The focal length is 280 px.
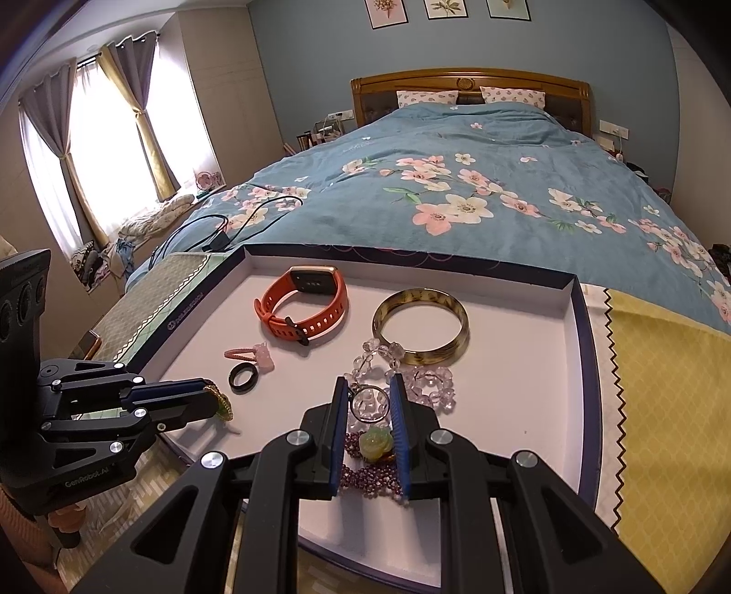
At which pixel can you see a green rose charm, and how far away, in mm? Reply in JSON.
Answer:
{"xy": [374, 441], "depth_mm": 124}

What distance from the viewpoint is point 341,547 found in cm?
9.5

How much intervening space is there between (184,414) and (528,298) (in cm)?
22.8

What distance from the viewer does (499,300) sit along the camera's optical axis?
0.182m

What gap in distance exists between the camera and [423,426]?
0.286 feet

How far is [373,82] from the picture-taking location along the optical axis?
1616mm

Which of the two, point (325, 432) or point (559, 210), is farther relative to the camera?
point (559, 210)

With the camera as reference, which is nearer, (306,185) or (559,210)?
(559,210)

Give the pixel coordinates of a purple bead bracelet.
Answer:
[367, 475]

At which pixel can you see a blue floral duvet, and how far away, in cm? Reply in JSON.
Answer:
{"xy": [457, 191], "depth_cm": 47.4}

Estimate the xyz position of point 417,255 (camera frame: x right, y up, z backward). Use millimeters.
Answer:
(36, 44, -196)

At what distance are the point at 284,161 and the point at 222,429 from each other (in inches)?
50.23

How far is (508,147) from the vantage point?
2.803 feet

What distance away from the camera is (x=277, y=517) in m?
0.049

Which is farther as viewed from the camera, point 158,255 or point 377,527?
point 158,255

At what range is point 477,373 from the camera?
15.0cm

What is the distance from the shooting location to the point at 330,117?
79.12 inches

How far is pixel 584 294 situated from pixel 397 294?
5.74 inches

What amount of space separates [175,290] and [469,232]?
1.350 feet

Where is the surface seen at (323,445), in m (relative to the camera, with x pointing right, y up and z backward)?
(-0.013, -0.039, -0.079)
